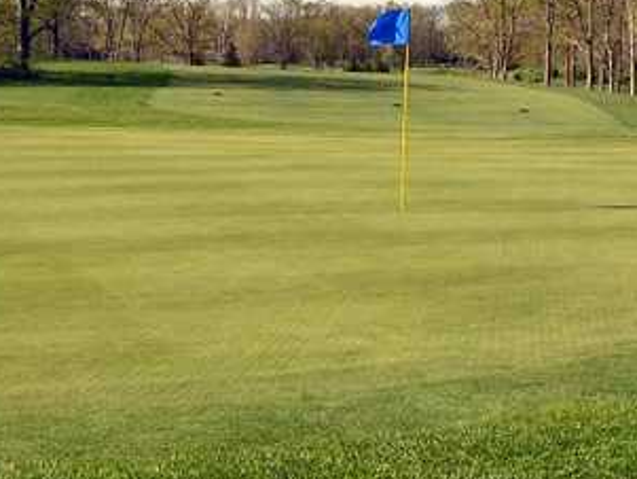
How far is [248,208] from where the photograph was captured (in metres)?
14.0

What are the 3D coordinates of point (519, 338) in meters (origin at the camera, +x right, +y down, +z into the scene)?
(1.45, 0.71, 8.05)

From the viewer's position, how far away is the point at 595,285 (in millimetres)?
9738

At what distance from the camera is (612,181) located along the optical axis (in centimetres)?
1804

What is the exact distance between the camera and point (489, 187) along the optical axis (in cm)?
1695

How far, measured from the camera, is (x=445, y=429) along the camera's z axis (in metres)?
6.13

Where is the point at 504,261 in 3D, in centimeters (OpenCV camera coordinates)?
(178, 21, 1069)

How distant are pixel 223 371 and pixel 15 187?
32.8ft

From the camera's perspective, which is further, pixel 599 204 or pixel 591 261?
pixel 599 204

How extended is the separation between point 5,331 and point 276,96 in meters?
41.5

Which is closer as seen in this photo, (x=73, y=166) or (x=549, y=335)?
(x=549, y=335)

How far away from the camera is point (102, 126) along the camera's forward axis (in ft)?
111

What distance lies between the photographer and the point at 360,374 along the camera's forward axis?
712 cm

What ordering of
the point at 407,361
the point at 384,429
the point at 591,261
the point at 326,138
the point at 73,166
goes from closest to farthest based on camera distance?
the point at 384,429
the point at 407,361
the point at 591,261
the point at 73,166
the point at 326,138

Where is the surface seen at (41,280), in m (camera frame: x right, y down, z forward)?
(-2.36, 0.35, 9.63)

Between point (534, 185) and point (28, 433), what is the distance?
12372mm

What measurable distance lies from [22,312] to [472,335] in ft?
11.1

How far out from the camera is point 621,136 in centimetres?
3305

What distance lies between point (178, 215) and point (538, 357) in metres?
6.75

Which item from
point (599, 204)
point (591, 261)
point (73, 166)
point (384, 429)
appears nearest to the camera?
point (384, 429)

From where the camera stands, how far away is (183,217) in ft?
43.5

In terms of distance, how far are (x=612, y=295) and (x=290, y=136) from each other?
2198 cm

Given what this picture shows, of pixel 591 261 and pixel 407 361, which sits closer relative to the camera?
pixel 407 361
